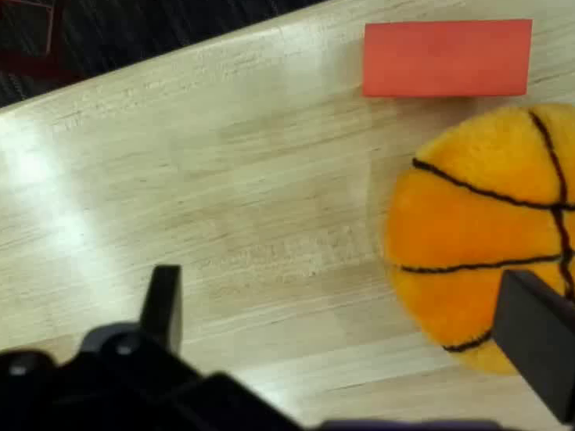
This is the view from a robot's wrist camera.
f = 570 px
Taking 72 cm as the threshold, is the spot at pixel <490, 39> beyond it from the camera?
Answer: no
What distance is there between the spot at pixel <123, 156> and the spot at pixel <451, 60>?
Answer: 20.1 cm
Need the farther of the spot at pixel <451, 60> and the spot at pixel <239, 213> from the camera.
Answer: the spot at pixel <239, 213>
